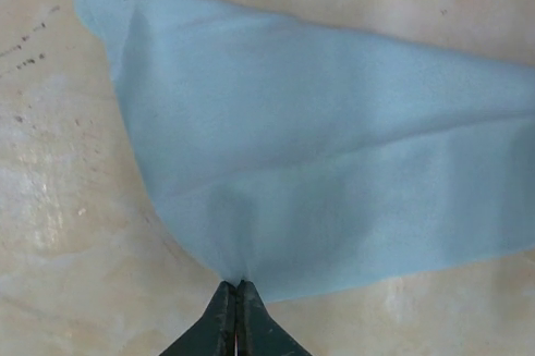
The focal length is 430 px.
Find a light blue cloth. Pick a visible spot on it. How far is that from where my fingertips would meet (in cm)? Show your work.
Where the fingertips would meet: pixel (237, 289), depth ~ 14.9 cm
Light blue cloth: pixel (317, 160), depth ~ 14.0 cm
Ahead = object depth - fingertip depth = 14.0 - 14.9 = -0.9 cm
Right of the fingertips ~ 2.6 cm
Down from the fingertips ~ -4.3 cm
Total distance = sqrt(ahead**2 + right**2 + down**2) = sqrt((-0.9)**2 + 2.6**2 + (-4.3)**2) = 5.1 cm
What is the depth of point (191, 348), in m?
0.086
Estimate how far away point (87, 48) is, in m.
0.131
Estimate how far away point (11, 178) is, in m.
0.142
